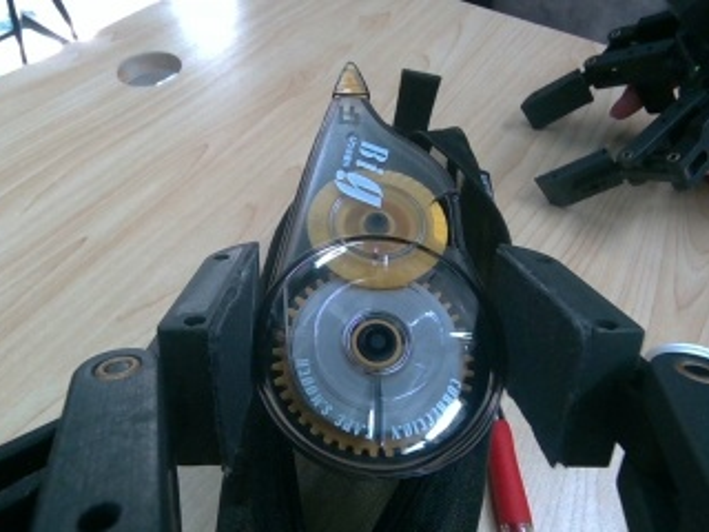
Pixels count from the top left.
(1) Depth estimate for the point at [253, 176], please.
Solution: Approximately 0.293 meters.
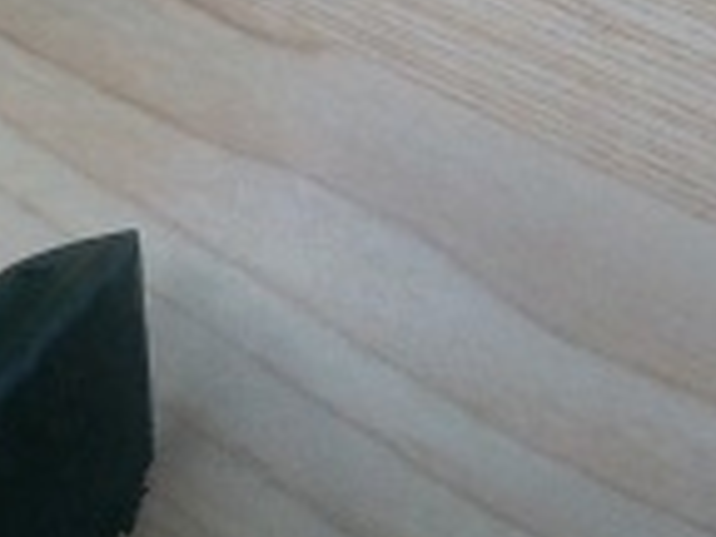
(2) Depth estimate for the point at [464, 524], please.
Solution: Approximately 0.098 meters.
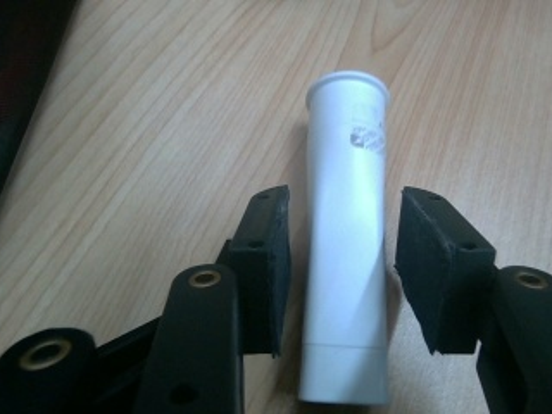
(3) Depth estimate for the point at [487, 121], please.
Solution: Approximately 0.133 meters.
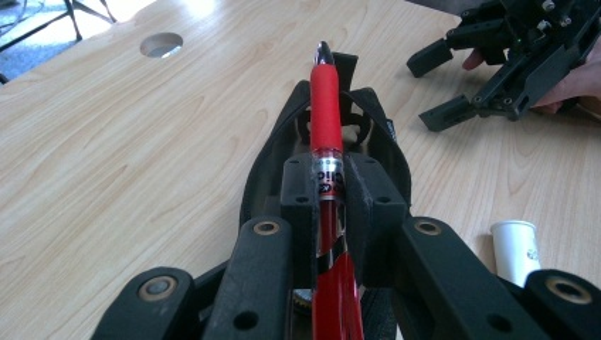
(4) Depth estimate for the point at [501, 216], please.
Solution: Approximately 0.231 meters.
